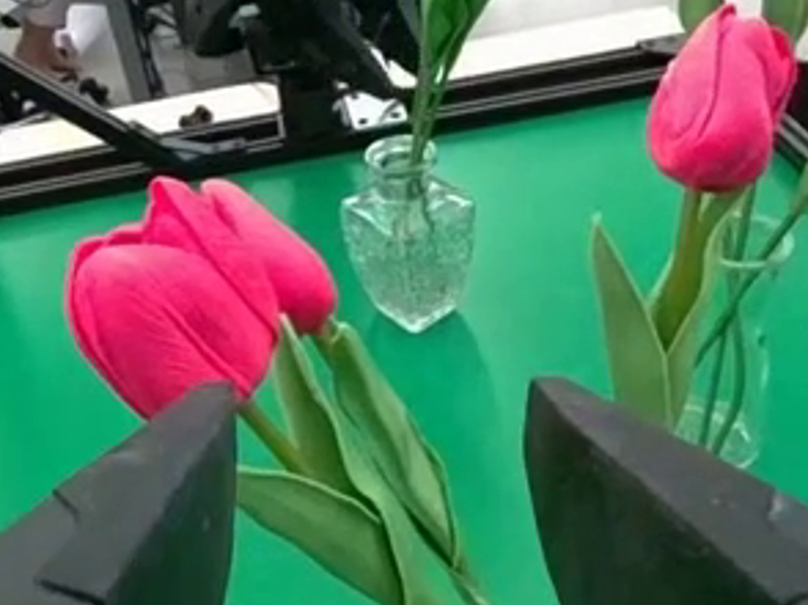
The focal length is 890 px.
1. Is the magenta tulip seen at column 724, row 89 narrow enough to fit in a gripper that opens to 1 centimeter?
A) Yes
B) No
B
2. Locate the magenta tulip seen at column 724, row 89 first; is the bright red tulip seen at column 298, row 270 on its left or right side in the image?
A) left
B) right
A
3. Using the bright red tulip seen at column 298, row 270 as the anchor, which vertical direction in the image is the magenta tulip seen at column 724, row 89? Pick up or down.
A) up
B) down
A
